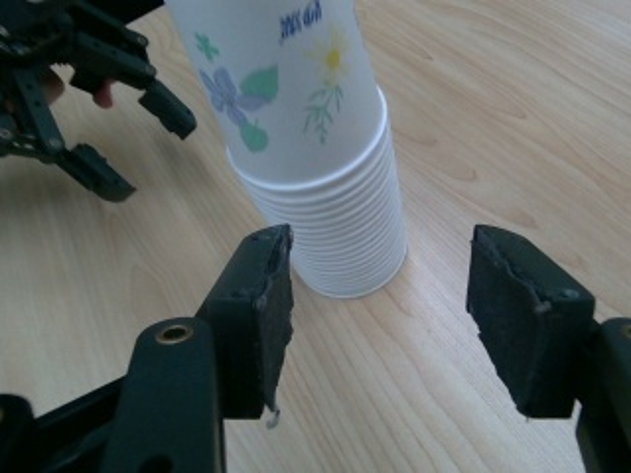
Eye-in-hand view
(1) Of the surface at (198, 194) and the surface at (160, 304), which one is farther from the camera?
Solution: The surface at (198, 194)
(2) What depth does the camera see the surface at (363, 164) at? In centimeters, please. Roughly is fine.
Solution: 17 centimetres
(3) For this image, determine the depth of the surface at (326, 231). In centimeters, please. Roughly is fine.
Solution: 19 centimetres
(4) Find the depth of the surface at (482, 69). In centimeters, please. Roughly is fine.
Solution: 33 centimetres
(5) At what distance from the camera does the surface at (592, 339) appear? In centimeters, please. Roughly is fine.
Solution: 7 centimetres
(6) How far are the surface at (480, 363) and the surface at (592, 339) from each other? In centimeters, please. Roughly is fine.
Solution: 16 centimetres
